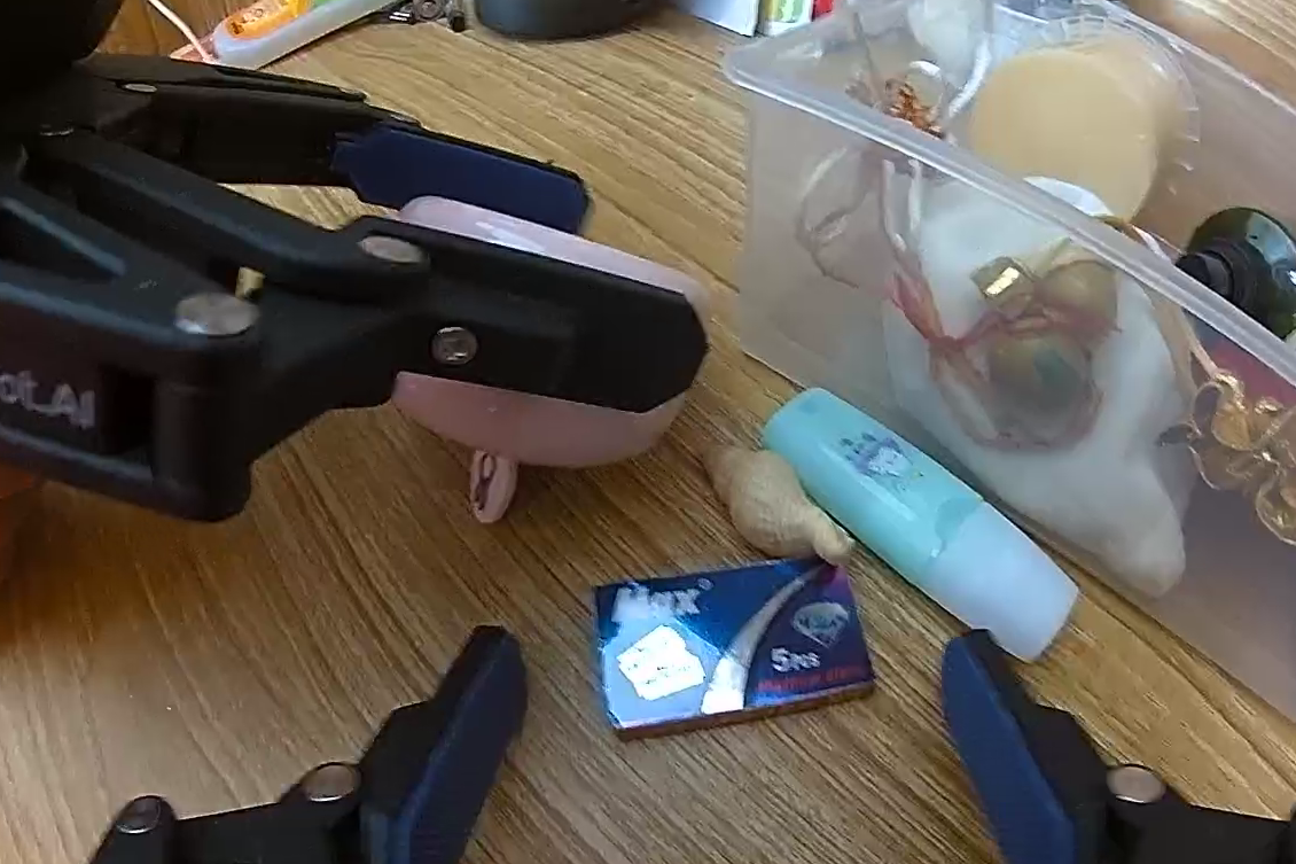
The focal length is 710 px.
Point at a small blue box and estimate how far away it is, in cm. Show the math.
Position in the image: (727, 648)
Endpoints: (595, 665), (861, 621)
Size in pixels = √((861 − 595)² + (665 − 621)²) = 270 px
Physical size ≈ 4.7 cm
Distance from the camera = focal length × physical size ÷ size in pixels = 710 × 4.7 ÷ 270 = 12.4 cm
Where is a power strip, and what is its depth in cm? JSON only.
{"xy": [303, 6], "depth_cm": 24.7}
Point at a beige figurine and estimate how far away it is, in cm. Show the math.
Position in the image: (774, 499)
Endpoints: (741, 535), (802, 485)
Size in pixels = √((802 − 741)² + (535 − 485)²) = 79 px
Physical size ≈ 1.5 cm
Distance from the camera = focal length × physical size ÷ size in pixels = 710 × 1.5 ÷ 79 = 13.5 cm
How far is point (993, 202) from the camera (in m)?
0.092
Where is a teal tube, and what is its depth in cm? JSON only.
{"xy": [912, 522], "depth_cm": 12.9}
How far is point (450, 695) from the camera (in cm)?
8.9
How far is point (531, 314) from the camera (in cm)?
8.5
